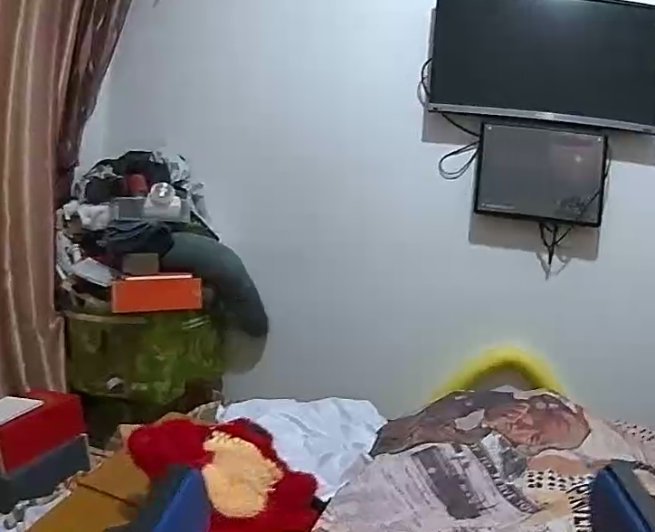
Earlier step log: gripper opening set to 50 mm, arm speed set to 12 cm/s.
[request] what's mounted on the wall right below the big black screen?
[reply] A smaller dark flat panel with a black frame is mounted just below it.
[request] Which lies at a shorter distance from the camera: the surface at (247, 495) or the surface at (303, 166)?
[reply] It looks like the surface at (247, 495) is nearer.
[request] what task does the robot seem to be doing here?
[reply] Not clear from this frame, but it may be handling or tidying the fabric items in front of the gripper.
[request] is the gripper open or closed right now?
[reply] It looks open, with the two blue fingers wide apart.
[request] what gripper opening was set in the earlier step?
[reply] 50 mm
[request] Estimate how far from the lens the wall television at (543, 52) is.
[reply] Its depth is about 1.58 metres.
